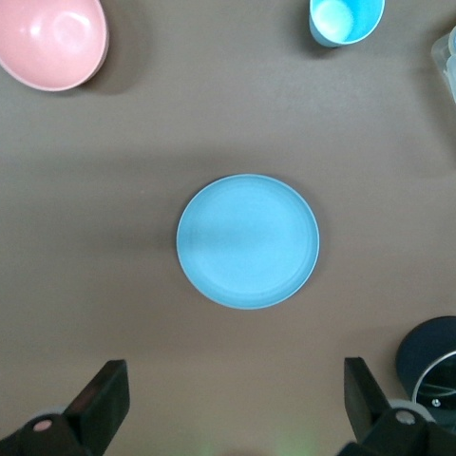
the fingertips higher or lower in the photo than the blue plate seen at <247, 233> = lower
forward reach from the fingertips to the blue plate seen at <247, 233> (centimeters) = 37.1
